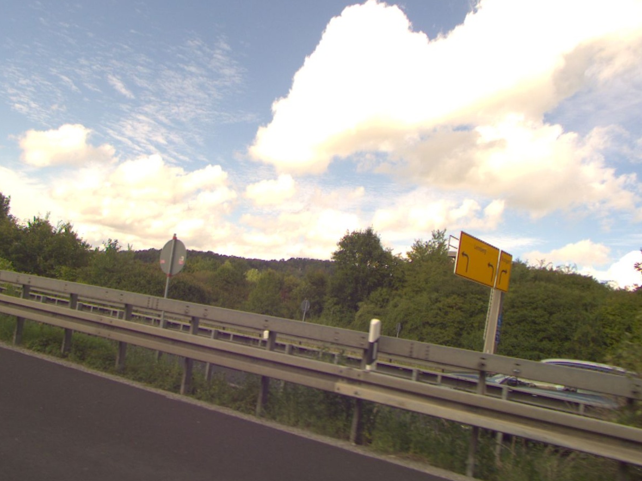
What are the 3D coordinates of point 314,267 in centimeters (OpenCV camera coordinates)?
(-79, 293, 5871)

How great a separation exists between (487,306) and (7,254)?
123ft

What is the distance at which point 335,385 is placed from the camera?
6047mm

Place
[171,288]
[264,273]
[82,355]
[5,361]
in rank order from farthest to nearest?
1. [264,273]
2. [171,288]
3. [82,355]
4. [5,361]

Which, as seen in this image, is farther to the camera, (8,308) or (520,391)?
(8,308)

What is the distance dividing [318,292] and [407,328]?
562 inches

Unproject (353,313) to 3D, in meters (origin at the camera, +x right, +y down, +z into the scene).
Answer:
(3.11, 6.92, 52.92)

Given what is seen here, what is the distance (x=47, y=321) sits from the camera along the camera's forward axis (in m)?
8.34

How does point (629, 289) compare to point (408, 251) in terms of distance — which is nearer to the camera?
point (629, 289)

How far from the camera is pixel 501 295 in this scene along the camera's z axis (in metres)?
37.4

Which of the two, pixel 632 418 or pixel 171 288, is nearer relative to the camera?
pixel 632 418

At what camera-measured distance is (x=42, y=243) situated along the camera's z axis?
3880 cm

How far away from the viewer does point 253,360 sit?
6.69 metres

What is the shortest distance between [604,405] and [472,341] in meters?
36.7

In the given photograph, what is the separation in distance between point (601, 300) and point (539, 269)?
317 inches

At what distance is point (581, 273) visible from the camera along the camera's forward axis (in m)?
46.6

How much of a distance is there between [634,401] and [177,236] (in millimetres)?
8582

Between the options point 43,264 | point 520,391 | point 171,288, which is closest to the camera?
point 520,391

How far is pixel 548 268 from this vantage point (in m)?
49.4

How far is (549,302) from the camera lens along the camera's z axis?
1561 inches

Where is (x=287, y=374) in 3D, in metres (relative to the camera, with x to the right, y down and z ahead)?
(-0.41, 1.56, 6.36)

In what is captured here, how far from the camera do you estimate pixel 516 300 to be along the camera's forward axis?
138 ft

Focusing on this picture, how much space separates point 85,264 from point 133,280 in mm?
10595
